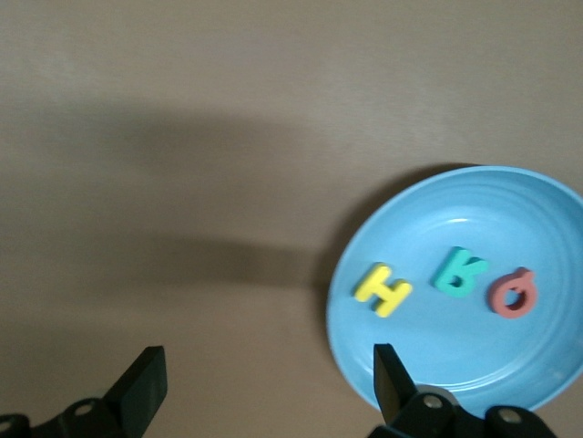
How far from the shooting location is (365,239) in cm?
23.1

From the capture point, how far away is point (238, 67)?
221 millimetres

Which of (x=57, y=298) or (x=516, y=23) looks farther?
(x=57, y=298)

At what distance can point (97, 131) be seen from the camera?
0.227 m

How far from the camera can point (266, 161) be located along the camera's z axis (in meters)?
0.235

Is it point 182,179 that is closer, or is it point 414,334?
point 182,179

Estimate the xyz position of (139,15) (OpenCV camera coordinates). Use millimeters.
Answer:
(-93, -124, 212)

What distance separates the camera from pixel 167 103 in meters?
0.225

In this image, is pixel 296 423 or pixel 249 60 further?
pixel 296 423

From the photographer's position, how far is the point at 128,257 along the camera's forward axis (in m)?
0.249

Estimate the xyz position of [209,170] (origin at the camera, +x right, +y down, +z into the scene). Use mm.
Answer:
(-56, -34, 236)

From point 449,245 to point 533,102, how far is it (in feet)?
0.355

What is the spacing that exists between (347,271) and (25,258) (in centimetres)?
22.7

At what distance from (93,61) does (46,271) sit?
0.148 meters

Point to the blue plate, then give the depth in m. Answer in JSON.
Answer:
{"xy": [528, 196], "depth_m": 0.234}

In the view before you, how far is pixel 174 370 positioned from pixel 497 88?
30.7 centimetres

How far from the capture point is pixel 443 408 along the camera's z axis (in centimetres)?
10.0

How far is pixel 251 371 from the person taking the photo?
0.274 meters
